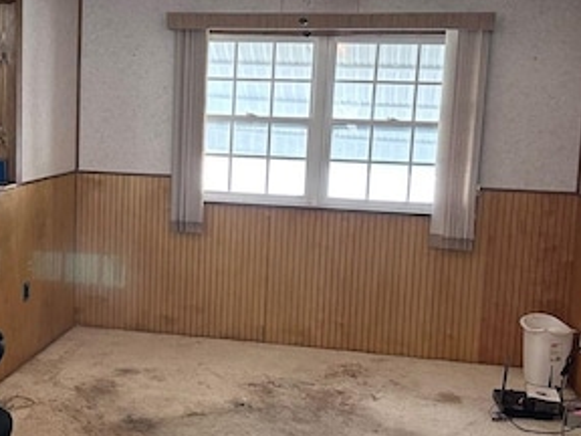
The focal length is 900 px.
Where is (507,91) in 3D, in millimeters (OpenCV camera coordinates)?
(1289, -761, 5674)

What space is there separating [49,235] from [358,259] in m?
1.98

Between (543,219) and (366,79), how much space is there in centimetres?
137

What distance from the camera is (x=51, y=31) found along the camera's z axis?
538 cm

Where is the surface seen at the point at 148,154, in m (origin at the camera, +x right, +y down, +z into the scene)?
(-0.96, -0.43, 5.96)

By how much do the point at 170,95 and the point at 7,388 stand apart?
2.22 m

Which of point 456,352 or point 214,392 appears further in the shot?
point 456,352

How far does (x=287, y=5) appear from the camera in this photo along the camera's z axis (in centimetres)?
572

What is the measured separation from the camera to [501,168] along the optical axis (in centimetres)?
573

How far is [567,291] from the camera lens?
568 centimetres

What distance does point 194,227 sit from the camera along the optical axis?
5934 mm

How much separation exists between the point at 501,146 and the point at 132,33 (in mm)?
2444

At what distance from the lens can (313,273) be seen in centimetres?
590

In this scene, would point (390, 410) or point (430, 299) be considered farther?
point (430, 299)

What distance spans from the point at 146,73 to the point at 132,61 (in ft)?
0.41

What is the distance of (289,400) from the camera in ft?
16.1

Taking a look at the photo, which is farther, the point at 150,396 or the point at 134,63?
the point at 134,63

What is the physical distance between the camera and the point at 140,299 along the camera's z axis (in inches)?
238

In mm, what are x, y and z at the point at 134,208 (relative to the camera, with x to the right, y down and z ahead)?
(-1059, -61, 5985)

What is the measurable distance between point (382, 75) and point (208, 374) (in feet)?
7.09

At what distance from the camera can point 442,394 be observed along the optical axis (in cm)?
519
